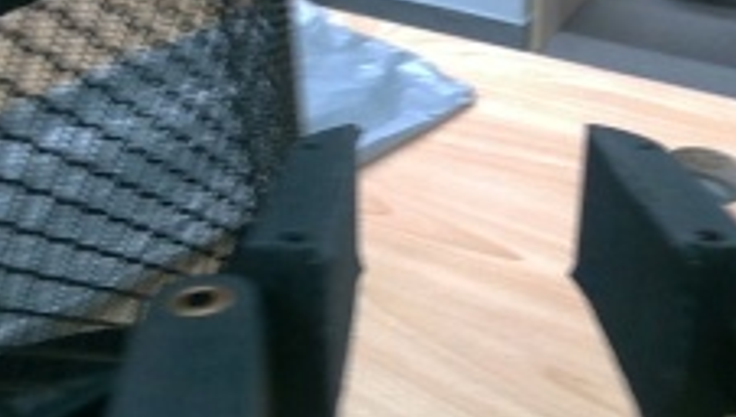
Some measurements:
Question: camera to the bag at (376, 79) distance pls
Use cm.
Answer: It's about 47.0 cm away.

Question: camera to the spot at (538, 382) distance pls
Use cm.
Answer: It's about 28.4 cm away.

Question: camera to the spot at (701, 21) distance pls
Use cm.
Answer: It's about 169.6 cm away.

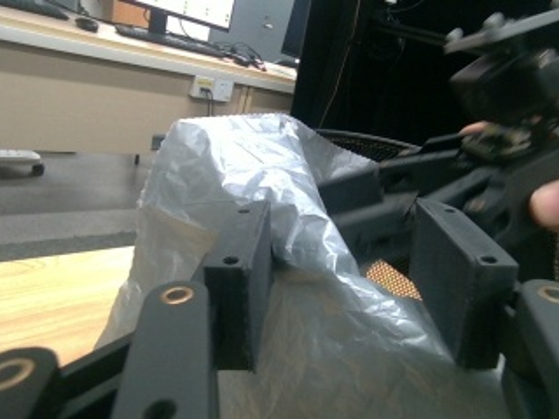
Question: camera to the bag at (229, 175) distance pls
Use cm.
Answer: It's about 14.0 cm away.

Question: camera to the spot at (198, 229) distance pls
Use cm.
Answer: It's about 14.2 cm away.

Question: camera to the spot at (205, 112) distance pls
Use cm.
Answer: It's about 160.1 cm away.

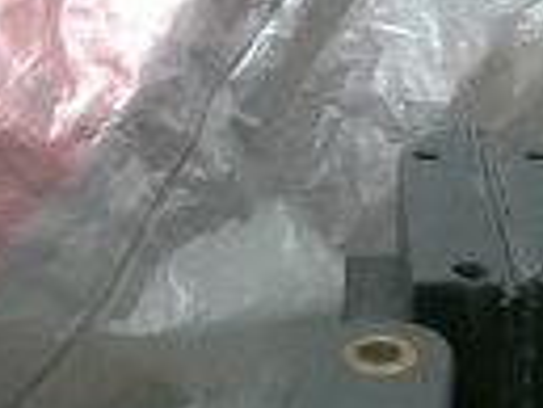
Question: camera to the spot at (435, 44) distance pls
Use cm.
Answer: It's about 16.0 cm away.

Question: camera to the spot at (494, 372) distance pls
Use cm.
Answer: It's about 8.5 cm away.

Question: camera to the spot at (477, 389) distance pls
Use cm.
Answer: It's about 8.5 cm away.

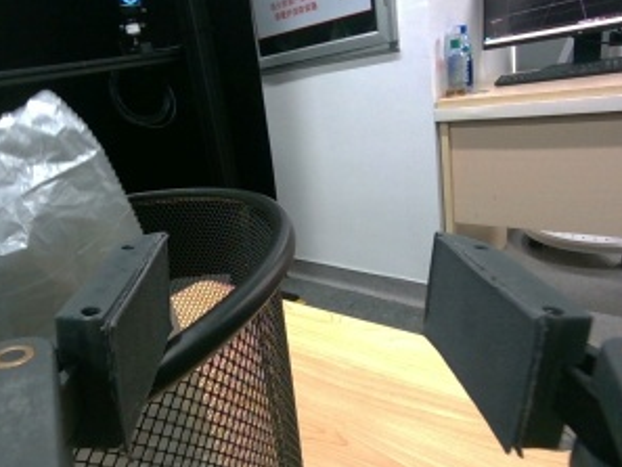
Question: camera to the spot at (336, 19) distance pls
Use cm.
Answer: It's about 155.8 cm away.

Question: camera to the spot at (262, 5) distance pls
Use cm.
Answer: It's about 169.0 cm away.

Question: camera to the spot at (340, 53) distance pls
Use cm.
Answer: It's about 160.0 cm away.

